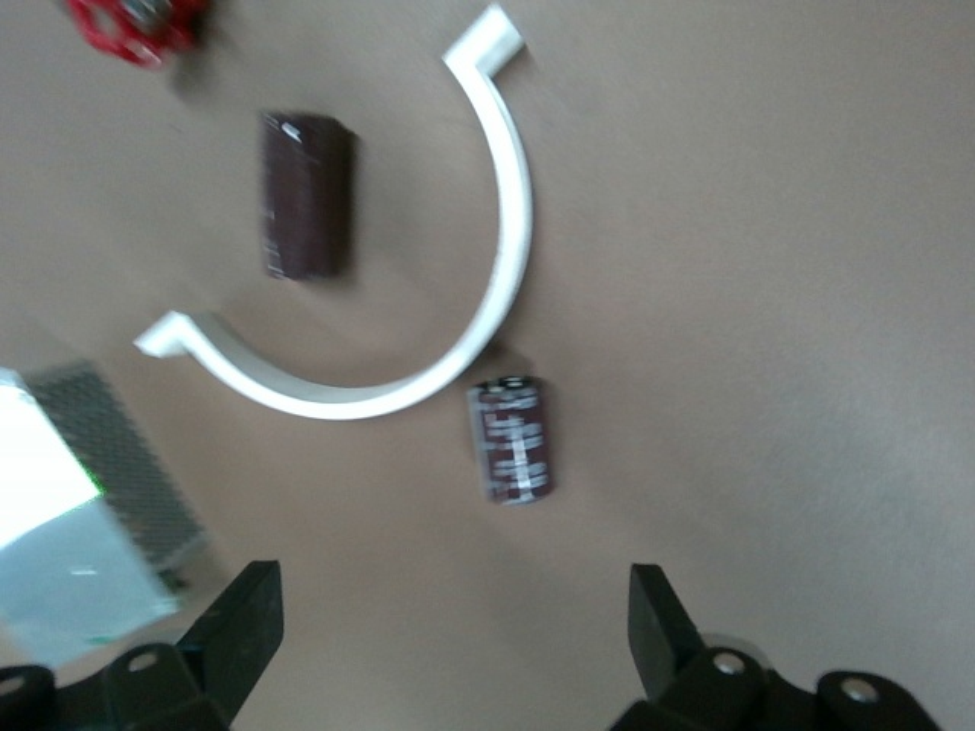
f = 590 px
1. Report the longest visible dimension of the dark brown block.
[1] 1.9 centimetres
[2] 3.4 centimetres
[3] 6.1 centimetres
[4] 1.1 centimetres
3
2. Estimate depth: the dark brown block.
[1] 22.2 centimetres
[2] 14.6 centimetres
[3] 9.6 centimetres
1
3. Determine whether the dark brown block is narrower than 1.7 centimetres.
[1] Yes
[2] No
2
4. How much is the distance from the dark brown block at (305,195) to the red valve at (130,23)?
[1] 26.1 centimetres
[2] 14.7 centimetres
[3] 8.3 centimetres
3
